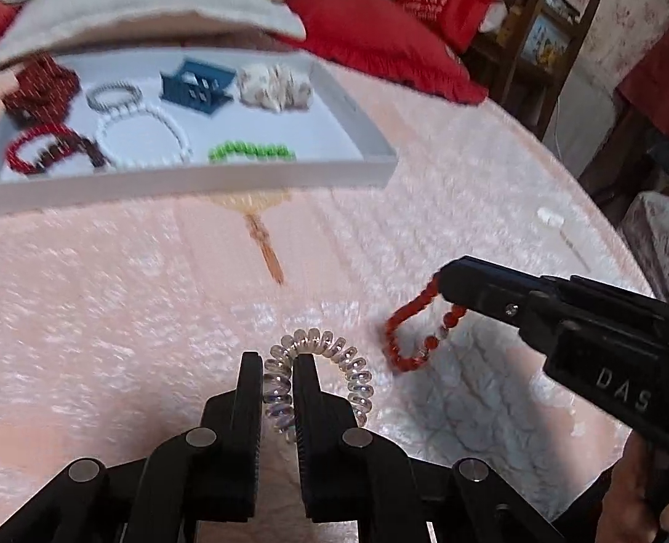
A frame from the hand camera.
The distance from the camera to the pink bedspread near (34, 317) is 16.1cm.
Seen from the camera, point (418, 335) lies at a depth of 24.8cm.
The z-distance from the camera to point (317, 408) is 9.1cm.
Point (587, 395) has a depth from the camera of 8.8cm.
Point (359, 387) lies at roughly 13.1cm from the camera.
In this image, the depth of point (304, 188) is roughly 30.0cm.
